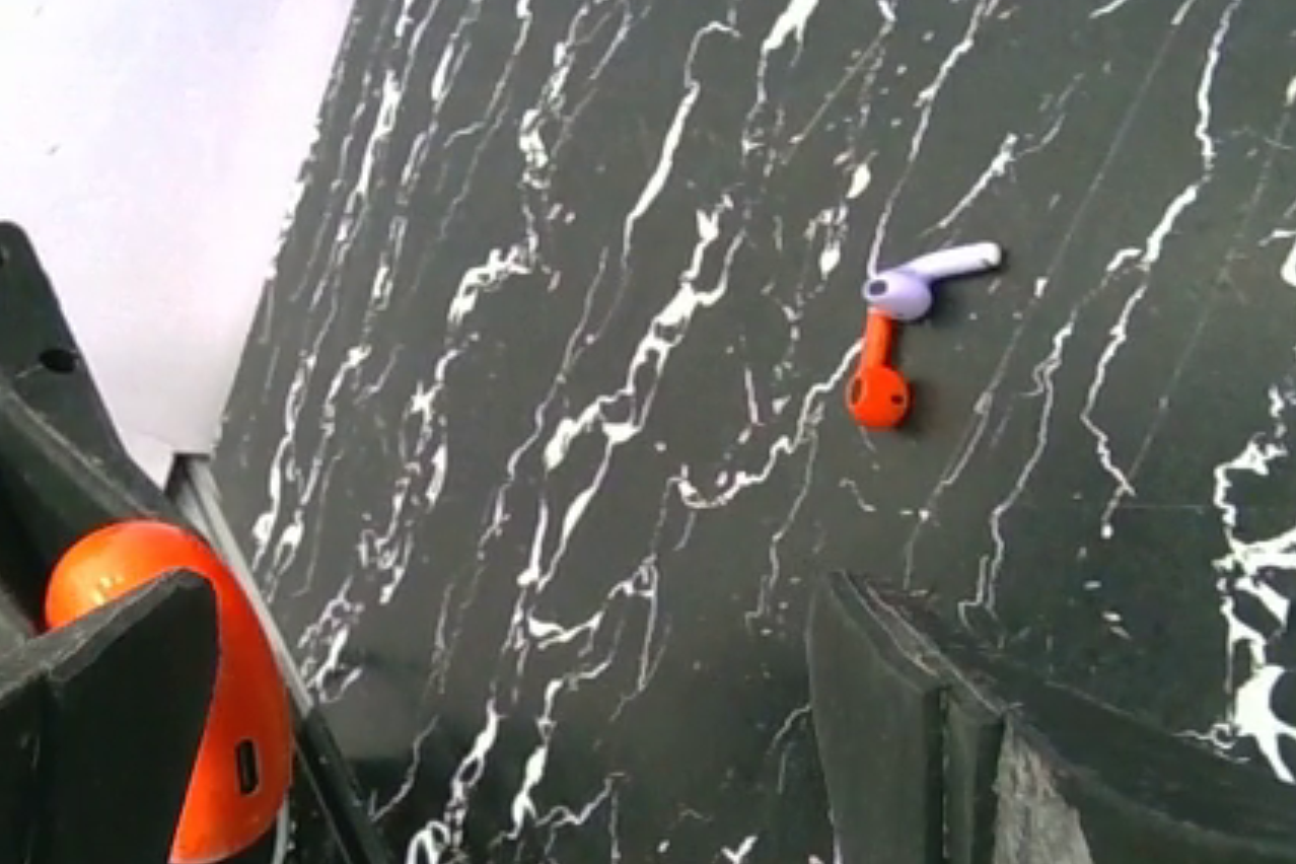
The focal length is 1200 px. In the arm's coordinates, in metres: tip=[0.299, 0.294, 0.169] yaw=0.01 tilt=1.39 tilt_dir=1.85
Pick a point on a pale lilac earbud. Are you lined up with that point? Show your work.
Pale lilac earbud: pixel (902, 290)
Going straight down, the gripper lands at: (1170, 698)
Error right in the picture ~ -0.039 m
Error up in the picture ~ 0.101 m
Picture right, in the arm's axes = (cos(yaw), sin(yaw)) = (cos(0.01), sin(0.01)) = (1.000, 0.010)
Picture up, in the arm's axes = (-sin(yaw), cos(yaw)) = (-0.010, 1.000)
Move = error right * picture right + error up * picture up = -0.039 * (1.000, 0.010) + 0.101 * (-0.010, 1.000) = (-0.040, 0.101) m
Goal = tip + move = (0.299, 0.294) + (-0.040, 0.101) = (0.259, 0.395) m
Distance to move = sqrt((-0.040)**2 + 0.101**2) = 0.109 m
Lined up (within 0.02 m)? 0.109 >= 0.02, so no
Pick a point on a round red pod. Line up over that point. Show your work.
Round red pod: pixel (241, 780)
Going straight down, the gripper lands at: (1170, 698)
Error right in the picture ~ -0.039 m
Error up in the picture ~ -0.021 m
Picture right, in the arm's axes = (cos(yaw), sin(yaw)) = (cos(0.01), sin(0.01)) = (1.000, 0.010)
Picture up, in the arm's axes = (-sin(yaw), cos(yaw)) = (-0.010, 1.000)
Move = error right * picture right + error up * picture up = -0.039 * (1.000, 0.010) + (-0.021) * (-0.010, 1.000) = (-0.039, -0.021) m
Goal = tip + move = (0.299, 0.294) + (-0.039, -0.021) = (0.260, 0.273) m
Distance to move = sqrt((-0.039)**2 + (-0.021)**2) = 0.044 m
Lined up before the move (within 0.02 m)? 0.044 >= 0.02, so no
